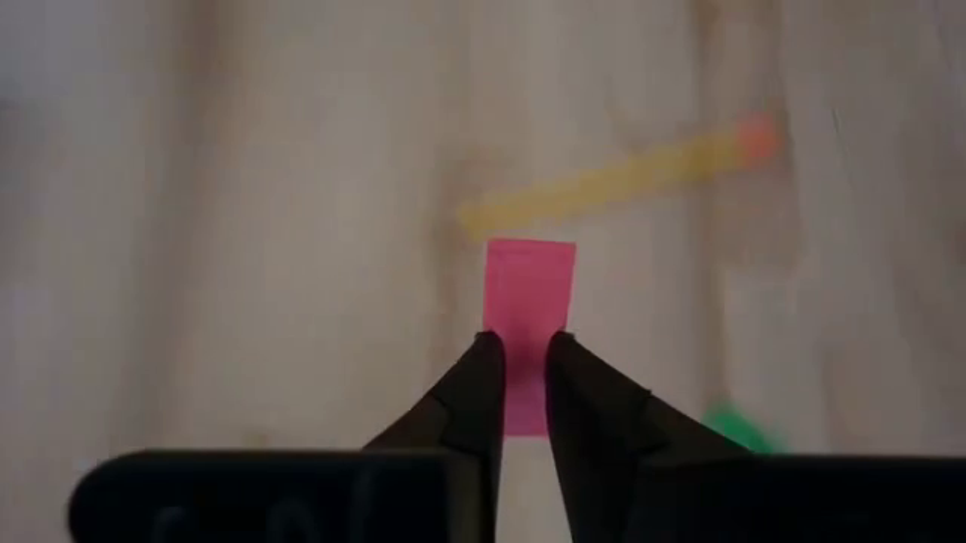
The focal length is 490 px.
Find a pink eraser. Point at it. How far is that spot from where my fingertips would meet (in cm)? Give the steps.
Where the fingertips would meet: pixel (531, 361), depth ≈ 11.0 cm
Pink eraser: pixel (529, 264), depth ≈ 10.0 cm
Forward = object depth - fingertip depth = 10.0 - 11.0 = -1.0 cm
Right of the fingertips ≈ -0.1 cm
Down from the fingertips ≈ -2.1 cm
Straight-line distance = √(forward² + right² + down²) = √((-1.0)² + (-0.1)² + (-2.1)²) = 2.3 cm
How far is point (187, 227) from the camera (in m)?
0.23
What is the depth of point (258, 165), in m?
0.23
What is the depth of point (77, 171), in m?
0.23
